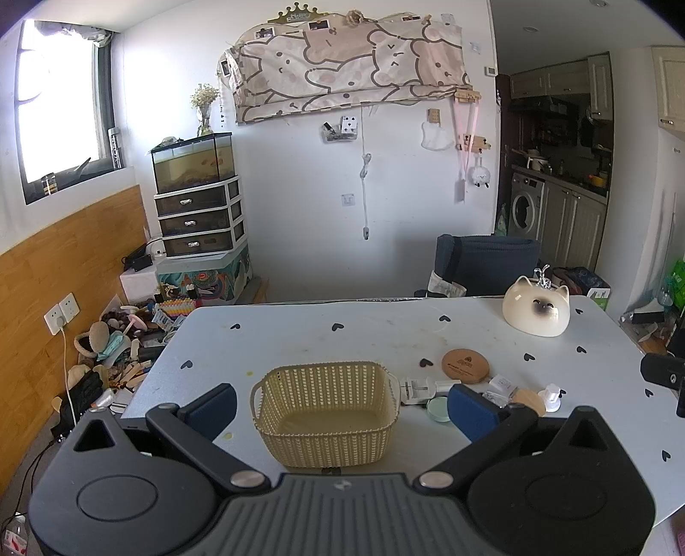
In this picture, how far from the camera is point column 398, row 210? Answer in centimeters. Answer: 132.0 cm
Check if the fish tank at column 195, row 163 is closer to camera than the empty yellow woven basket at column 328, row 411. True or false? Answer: false
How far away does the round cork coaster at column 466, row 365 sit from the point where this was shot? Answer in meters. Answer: 0.586 m
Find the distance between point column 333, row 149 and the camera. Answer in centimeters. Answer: 118.9 cm
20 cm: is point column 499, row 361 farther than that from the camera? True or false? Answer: true
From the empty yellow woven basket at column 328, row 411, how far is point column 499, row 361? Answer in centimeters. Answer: 36.1 cm
